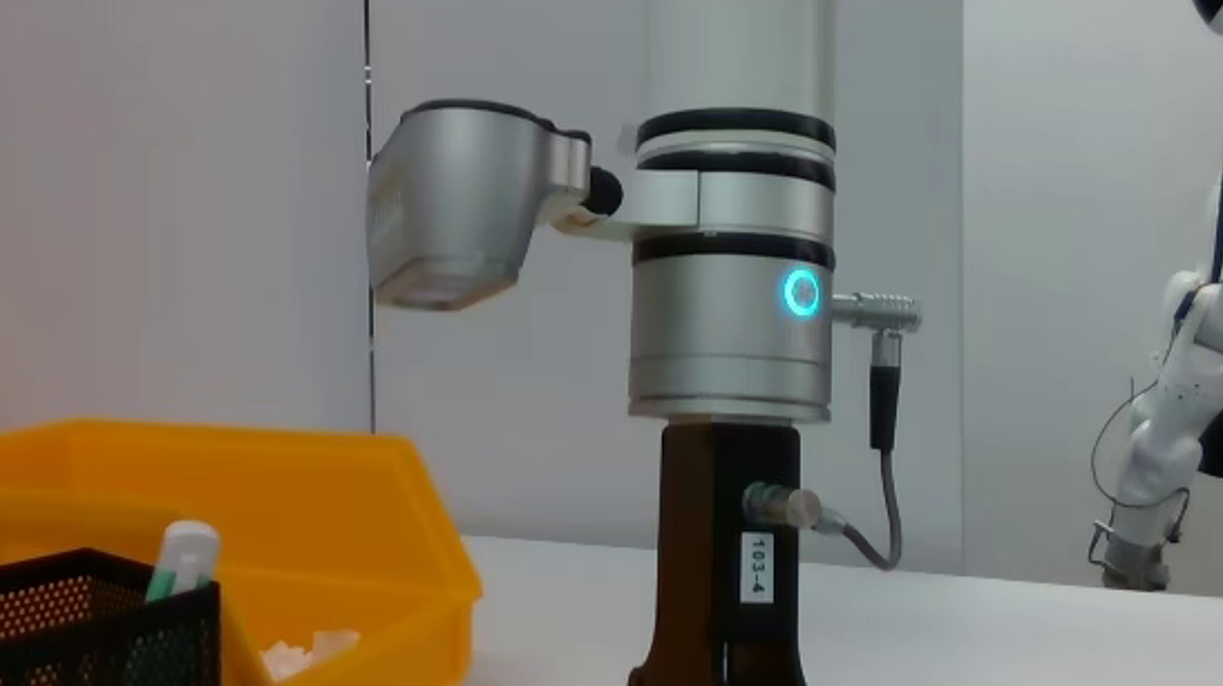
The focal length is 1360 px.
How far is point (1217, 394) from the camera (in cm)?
178.7
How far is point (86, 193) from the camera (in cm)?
68.3
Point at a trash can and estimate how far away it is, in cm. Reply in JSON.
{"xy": [262, 550], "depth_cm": 59.1}
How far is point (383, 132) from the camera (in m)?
0.920
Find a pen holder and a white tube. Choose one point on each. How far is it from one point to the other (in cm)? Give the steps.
Pen holder: at (59, 684), depth ~ 35.3 cm
White tube: at (184, 555), depth ~ 38.6 cm
Offset across the image ~ 3.3 cm
Depth offset = 38.6 - 35.3 = 3.3 cm
Straight-line distance = sqrt(offset across the image**2 + depth offset**2) = sqrt(3.3**2 + 3.3**2) = 4.7 cm
